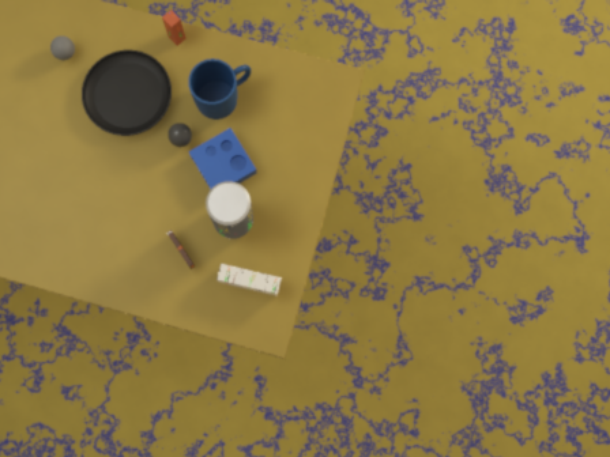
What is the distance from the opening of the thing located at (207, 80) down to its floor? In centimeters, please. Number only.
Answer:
7.4
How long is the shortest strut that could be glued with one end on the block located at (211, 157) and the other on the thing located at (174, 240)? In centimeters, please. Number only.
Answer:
9.0
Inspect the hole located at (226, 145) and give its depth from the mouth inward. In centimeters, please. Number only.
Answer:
0.8
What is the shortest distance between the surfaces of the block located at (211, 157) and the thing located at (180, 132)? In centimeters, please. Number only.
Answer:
1.4
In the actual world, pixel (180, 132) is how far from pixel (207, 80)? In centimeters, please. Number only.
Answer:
11.1
